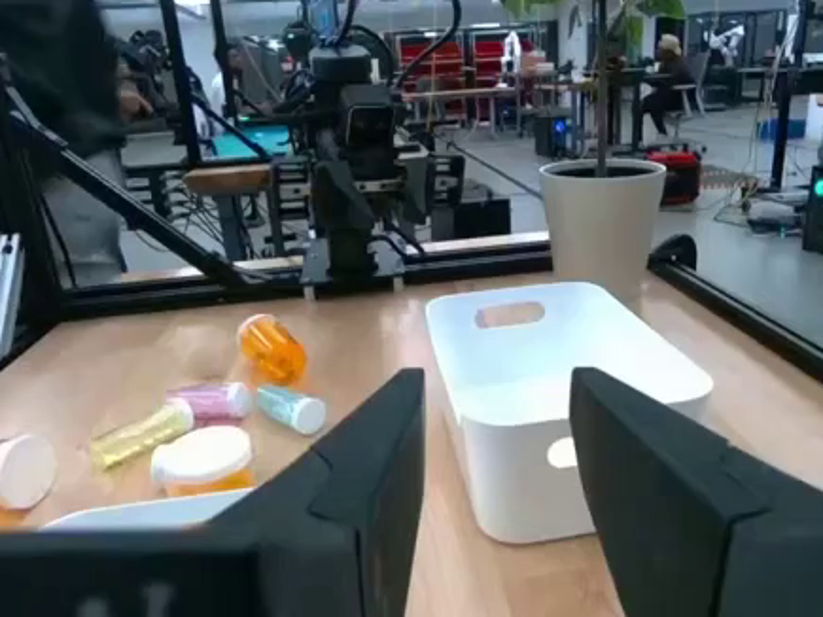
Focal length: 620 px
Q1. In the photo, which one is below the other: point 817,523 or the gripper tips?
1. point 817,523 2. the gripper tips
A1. 1

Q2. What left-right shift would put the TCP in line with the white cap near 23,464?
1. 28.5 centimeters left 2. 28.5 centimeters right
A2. 1

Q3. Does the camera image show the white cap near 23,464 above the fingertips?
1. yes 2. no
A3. 2

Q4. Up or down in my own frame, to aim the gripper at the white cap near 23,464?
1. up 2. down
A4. 2

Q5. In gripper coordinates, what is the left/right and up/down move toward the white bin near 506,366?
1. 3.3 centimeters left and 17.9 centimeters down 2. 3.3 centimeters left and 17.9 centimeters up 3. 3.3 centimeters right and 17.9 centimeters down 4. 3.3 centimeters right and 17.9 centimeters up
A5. 3

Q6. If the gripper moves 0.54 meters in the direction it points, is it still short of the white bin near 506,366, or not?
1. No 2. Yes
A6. 1

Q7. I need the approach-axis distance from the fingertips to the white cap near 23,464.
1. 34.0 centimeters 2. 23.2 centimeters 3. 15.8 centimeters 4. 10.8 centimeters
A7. 2

